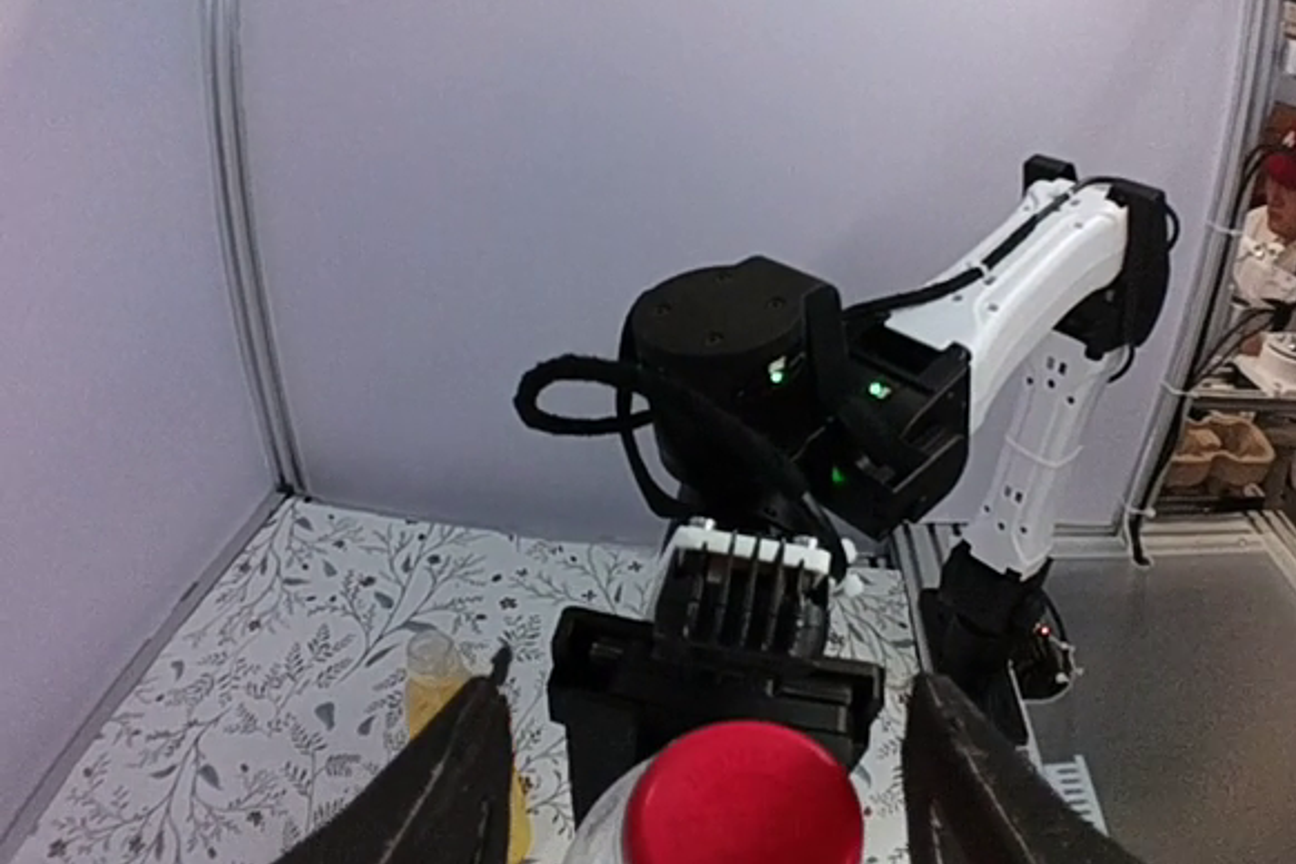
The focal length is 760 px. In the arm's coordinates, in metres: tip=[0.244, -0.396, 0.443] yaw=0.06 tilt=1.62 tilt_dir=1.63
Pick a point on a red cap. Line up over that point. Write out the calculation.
Red cap: at (744, 796)
Spot straight below the gripper: (707, 718)
Gap right in the picture ~ 0.004 m
Gap up in the picture ~ -0.012 m
Picture right, in the arm's axes = (cos(yaw), sin(yaw)) = (cos(0.06), sin(0.06)) = (0.998, 0.060)
Picture up, in the arm's axes = (-sin(yaw), cos(yaw)) = (-0.060, 0.998)
Move = gap right * picture right + gap up * picture up = 0.004 * (0.998, 0.060) + (-0.012) * (-0.060, 0.998) = (0.005, -0.012) m
New position = tip + move = (0.244, -0.396) + (0.005, -0.012) = (0.249, -0.408) m
Length of the move = sqrt(0.005**2 + (-0.012)**2) = 0.013 m
Already lined up (within 0.02 m)? 0.013 < 0.02, so yes
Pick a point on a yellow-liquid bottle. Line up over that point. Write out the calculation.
Yellow-liquid bottle: at (437, 671)
Spot straight below the gripper: (707, 718)
Gap right in the picture ~ -0.133 m
Gap up in the picture ~ 0.195 m
Picture right, in the arm's axes = (cos(yaw), sin(yaw)) = (cos(0.06), sin(0.06)) = (0.998, 0.060)
Picture up, in the arm's axes = (-sin(yaw), cos(yaw)) = (-0.060, 0.998)
Move = gap right * picture right + gap up * picture up = -0.133 * (0.998, 0.060) + 0.195 * (-0.060, 0.998) = (-0.144, 0.187) m
New position = tip + move = (0.244, -0.396) + (-0.144, 0.187) = (0.100, -0.209) m
Length of the move = sqrt((-0.144)**2 + 0.187**2) = 0.236 m
Already lined up (within 0.02 m)? 0.236 >= 0.02, so no
